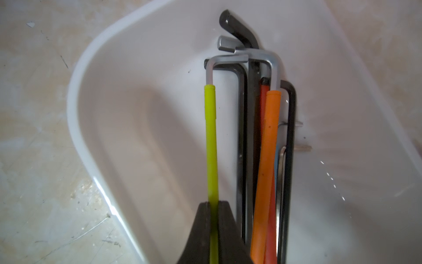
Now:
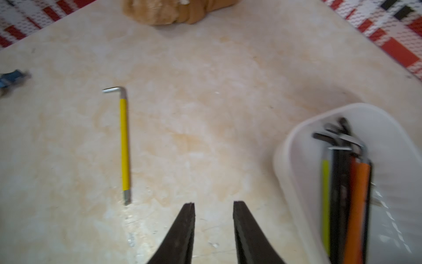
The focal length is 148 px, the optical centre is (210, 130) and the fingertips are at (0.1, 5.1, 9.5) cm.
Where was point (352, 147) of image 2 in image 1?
[260, 68]
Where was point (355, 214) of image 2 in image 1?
[265, 172]
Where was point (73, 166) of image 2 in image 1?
out of view
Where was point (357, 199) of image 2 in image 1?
[266, 150]
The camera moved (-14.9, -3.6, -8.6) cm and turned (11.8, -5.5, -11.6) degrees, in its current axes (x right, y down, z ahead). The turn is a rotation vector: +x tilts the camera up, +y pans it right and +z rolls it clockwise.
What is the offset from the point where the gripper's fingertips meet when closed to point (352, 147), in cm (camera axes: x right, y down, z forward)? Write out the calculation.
Same point in image 1: (260, 68)
Lens distortion: small
Without the rotation = (260, 68) rotated by (-11.8, 5.5, 11.6) degrees = (281, 112)
Parallax in x = 281 - 352 = -71 px
Pixels from centre = 281 - 210 = 71 px
Depth = (focal length * move right - pixels from centre * move ahead) / parallax = (148 * (-14.9) - 71 * (-8.6)) / (-71) = (-2205.2 - (-610.6)) / (-71) = -1594.6 / (-71) = 22.5 cm
Right of the camera ≈ 21.5 cm
Down from the camera ≈ 2.4 cm
Offset = (right, down, depth) - fingertips = (21.5, 2.4, 22.5) - (0.1, 5.1, 9.5) = (21.4, -2.7, 13.0) cm
Would the fingertips close on that exact spot? no
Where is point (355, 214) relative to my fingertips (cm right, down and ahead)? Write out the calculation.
Same point in image 1: (265, 172)
Lens distortion: small
Without the rotation = (265, 172) rotated by (-11.8, 5.5, 11.6) degrees = (274, 224)
Parallax in x = 274 - 355 = -81 px
Pixels from centre = 274 - 210 = 64 px
Depth = (focal length * move right - pixels from centre * move ahead) / parallax = (148 * (-14.9) - 64 * (-8.6)) / (-81) = (-2205.2 - (-550.4)) / (-81) = -1654.8 / (-81) = 20.4 cm
Right of the camera ≈ 20.0 cm
Down from the camera ≈ 10.8 cm
Offset = (right, down, depth) - fingertips = (20.0, 10.8, 20.4) - (0.1, 5.1, 9.5) = (19.9, 5.7, 10.9) cm
Would the fingertips close on that exact spot? no
